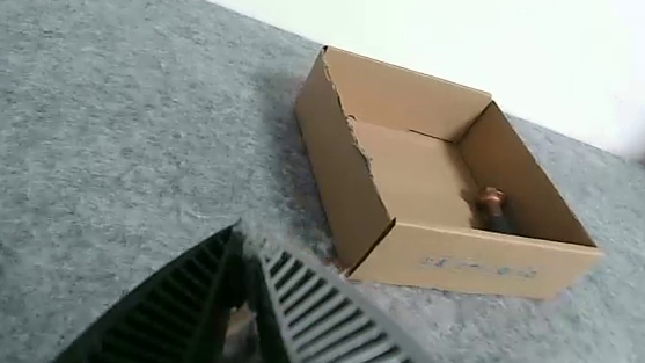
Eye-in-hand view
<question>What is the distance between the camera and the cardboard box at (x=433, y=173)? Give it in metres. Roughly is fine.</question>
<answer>The depth is 0.39 metres.</answer>
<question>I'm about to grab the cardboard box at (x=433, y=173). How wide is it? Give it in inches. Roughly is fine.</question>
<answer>Probably around 7 inches.</answer>
